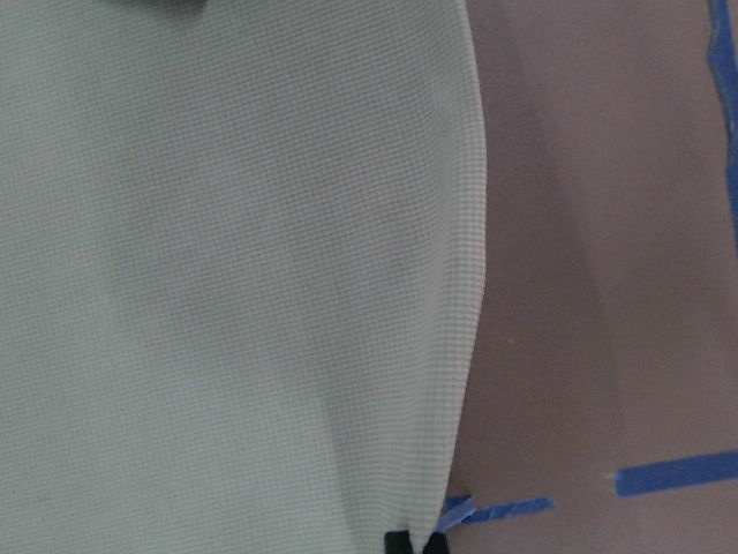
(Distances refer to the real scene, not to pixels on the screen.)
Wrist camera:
<question>Between point (x=322, y=459) and point (x=428, y=136), how far is it? Use a full sentence.</question>
<answer>The vector from point (x=428, y=136) to point (x=322, y=459) has a length of 12.4cm.</answer>
<question>Estimate the camera's range to point (x=24, y=37). Use a full sentence.</question>
<answer>From where the picture was taken, point (x=24, y=37) is about 20.3cm away.</answer>
<question>Which is closer: point (x=428, y=136), point (x=390, y=537)? Use a full sentence.</question>
<answer>From the camera's viewpoint, the closer of point (x=428, y=136) and point (x=390, y=537) is point (x=390, y=537).</answer>
<question>What distance is point (x=211, y=462) from the camera at? Use a full sentence.</question>
<answer>Point (x=211, y=462) is at a depth of 20.1cm.</answer>
